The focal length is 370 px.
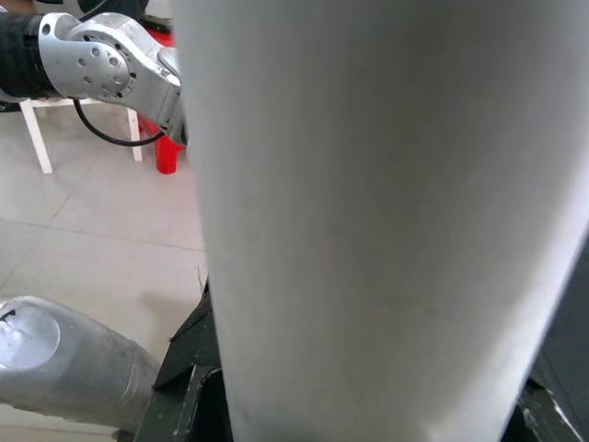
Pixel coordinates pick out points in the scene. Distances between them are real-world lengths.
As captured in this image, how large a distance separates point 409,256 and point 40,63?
0.313 metres

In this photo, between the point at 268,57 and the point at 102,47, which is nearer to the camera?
the point at 268,57

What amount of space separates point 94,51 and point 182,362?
26.3cm

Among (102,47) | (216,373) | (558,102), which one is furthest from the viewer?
(102,47)

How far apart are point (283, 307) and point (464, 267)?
0.080 ft

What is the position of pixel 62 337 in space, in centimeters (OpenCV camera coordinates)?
(-20.5, 10.8, 33.4)

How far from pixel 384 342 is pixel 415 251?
0.046ft

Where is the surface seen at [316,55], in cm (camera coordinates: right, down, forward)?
(0.3, -1.8, 4.1)

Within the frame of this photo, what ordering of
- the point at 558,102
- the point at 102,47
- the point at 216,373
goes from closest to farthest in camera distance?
the point at 558,102 < the point at 216,373 < the point at 102,47

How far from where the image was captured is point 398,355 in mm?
52

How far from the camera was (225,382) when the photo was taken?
64 mm

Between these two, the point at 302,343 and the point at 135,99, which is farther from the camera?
the point at 135,99

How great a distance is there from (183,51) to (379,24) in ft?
0.086

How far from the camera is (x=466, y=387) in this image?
56 mm

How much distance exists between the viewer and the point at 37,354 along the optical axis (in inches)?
12.47

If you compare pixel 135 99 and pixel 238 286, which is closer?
pixel 238 286

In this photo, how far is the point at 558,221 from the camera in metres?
0.047

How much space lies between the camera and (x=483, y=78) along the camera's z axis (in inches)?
1.54

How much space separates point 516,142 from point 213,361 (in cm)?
5.7

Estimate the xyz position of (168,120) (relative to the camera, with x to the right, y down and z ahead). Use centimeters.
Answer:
(-9.5, -7.4, 28.7)

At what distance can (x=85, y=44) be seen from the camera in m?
0.254

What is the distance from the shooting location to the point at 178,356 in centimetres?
6.8

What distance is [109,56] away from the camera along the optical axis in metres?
0.258
